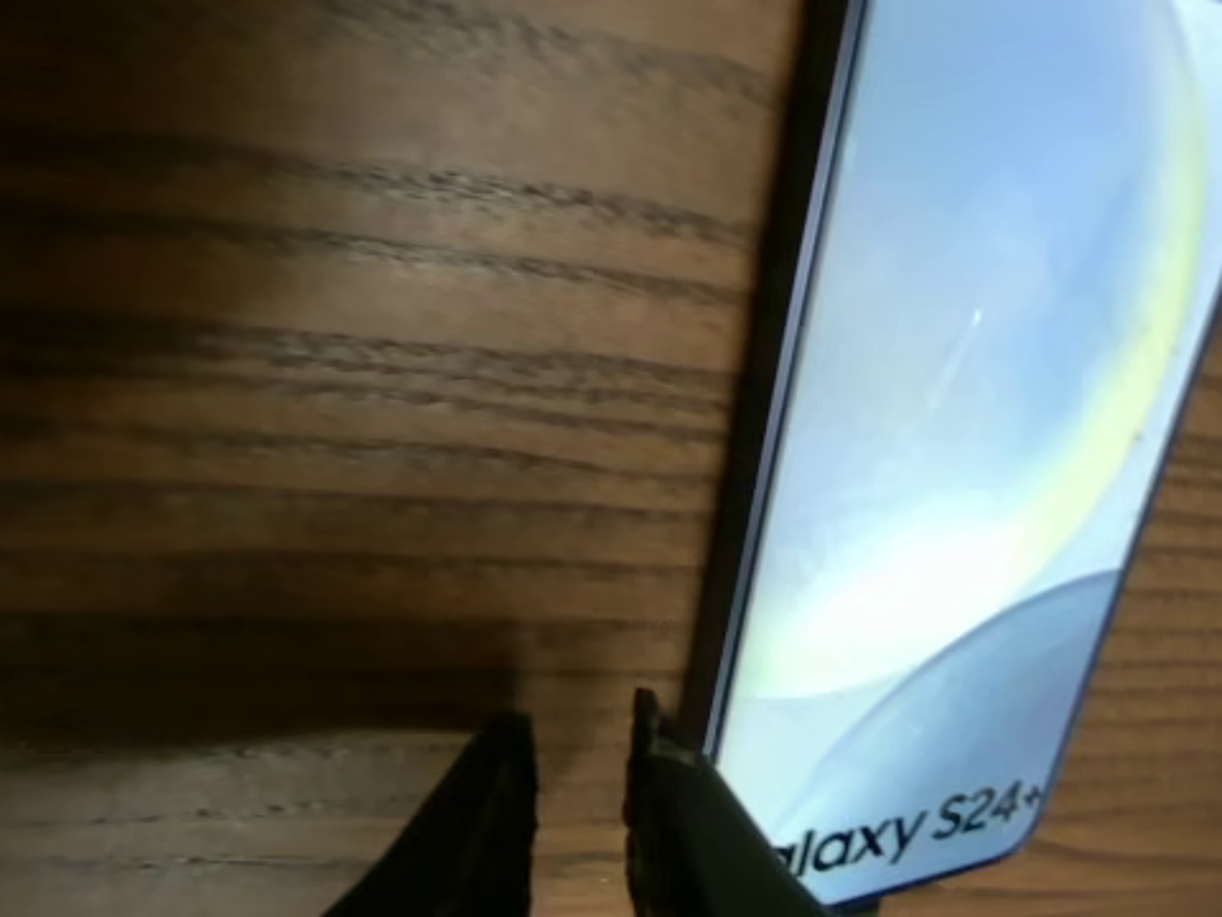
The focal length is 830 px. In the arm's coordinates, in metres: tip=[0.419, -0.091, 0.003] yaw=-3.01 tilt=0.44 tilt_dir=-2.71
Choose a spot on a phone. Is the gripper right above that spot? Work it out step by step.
Phone: pixel (1032, 149)
Where the gripper would land: (553, 703)
Error right in the picture ~ 0.056 m
Error up in the picture ~ 0.066 m
Picture right, in the arm's axes = (cos(yaw), sin(yaw)) = (cos(-3.01), sin(-3.01)) = (-0.991, -0.131)
Picture up, in the arm's axes = (-sin(yaw), cos(yaw)) = (0.131, -0.991)
Move = error right * picture right + error up * picture up = 0.056 * (-0.991, -0.131) + 0.066 * (0.131, -0.991) = (-0.047, -0.073) m
Goal = tip + move = (0.419, -0.091) + (-0.047, -0.073) = (0.372, -0.164) m
Distance to move = sqrt((-0.047)**2 + (-0.073)**2) = 0.087 m
Lined up (within 0.02 m)? 0.087 >= 0.02, so no
